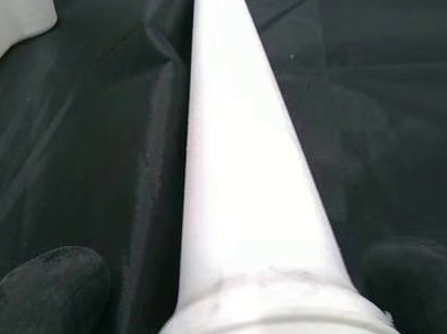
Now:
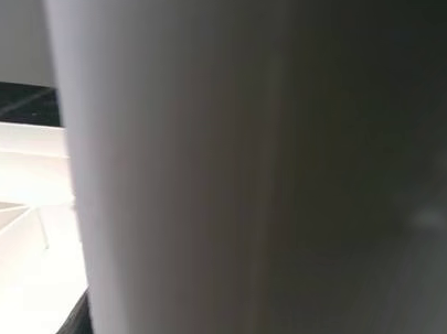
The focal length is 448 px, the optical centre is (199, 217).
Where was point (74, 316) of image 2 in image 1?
on the gripper
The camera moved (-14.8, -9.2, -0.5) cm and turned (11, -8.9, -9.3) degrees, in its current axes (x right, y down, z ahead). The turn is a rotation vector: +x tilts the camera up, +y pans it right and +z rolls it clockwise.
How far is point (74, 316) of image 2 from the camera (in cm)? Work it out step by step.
In image 1: it moves with the camera, so can't triangulate
Depth ≈ 7.6 cm
